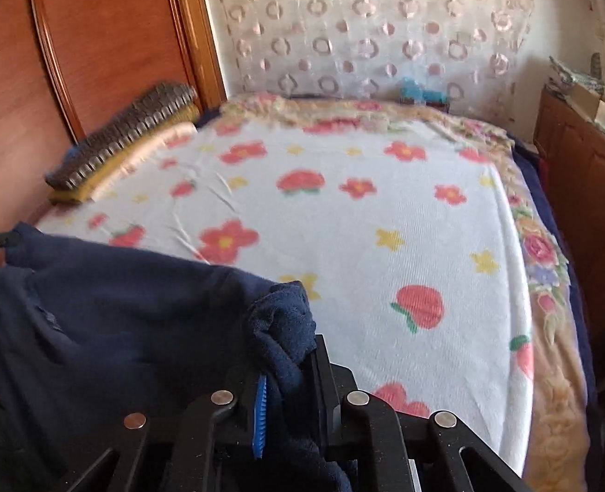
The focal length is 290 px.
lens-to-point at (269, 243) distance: 7.9 inches
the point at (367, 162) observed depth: 10.6 inches
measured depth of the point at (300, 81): 75.0 inches
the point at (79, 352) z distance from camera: 4.8 inches
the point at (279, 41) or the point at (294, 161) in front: The point at (294, 161)
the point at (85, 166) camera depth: 12.2 inches
